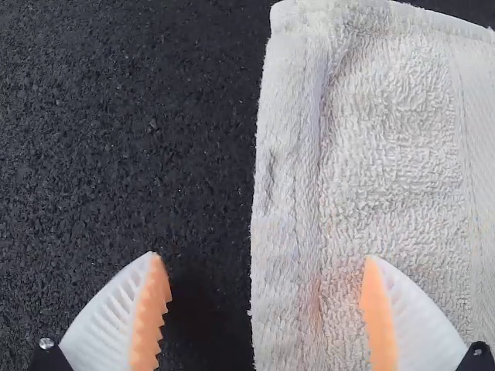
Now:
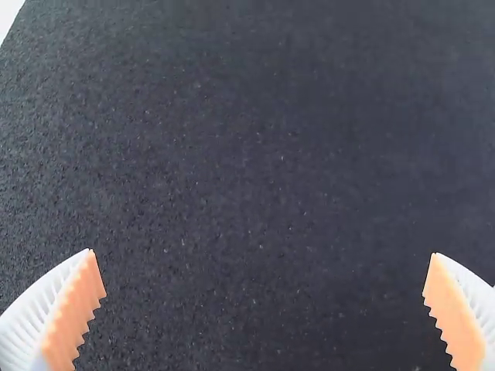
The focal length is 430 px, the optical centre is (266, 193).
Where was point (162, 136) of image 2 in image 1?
[89, 269]
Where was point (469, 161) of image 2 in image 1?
out of view
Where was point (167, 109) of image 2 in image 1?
[93, 196]
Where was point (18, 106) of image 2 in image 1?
out of view
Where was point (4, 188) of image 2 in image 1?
out of view
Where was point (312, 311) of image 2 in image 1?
out of view
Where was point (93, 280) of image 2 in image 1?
on the gripper
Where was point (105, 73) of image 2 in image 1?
out of view
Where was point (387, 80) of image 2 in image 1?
out of view
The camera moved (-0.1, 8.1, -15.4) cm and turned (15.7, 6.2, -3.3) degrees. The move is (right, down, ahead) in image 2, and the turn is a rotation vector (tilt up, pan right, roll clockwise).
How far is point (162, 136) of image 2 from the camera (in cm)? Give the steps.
In image 1: (89, 269)
Lens distortion: too large to triangulate
Depth by eye ≈ 24.9 cm
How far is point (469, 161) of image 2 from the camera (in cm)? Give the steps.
In image 1: out of view, so can't triangulate
Depth by eye ≈ 27.8 cm
